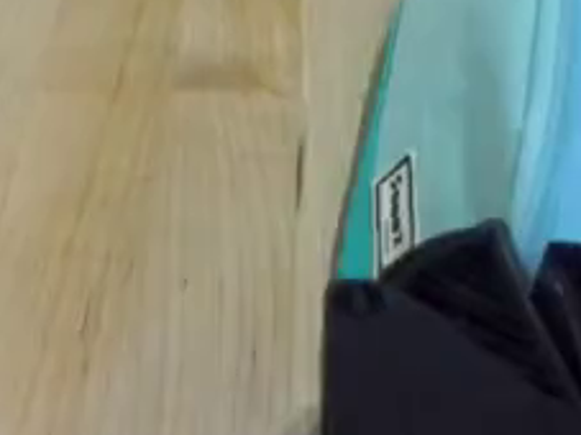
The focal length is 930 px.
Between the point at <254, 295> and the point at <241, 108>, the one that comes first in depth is the point at <254, 295>.
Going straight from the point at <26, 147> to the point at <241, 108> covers 74 millimetres.
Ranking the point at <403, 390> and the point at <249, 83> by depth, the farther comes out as the point at <249, 83>.
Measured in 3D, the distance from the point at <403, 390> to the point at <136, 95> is 225 millimetres.
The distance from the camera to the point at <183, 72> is 337 millimetres.
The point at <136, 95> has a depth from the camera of 327 millimetres.
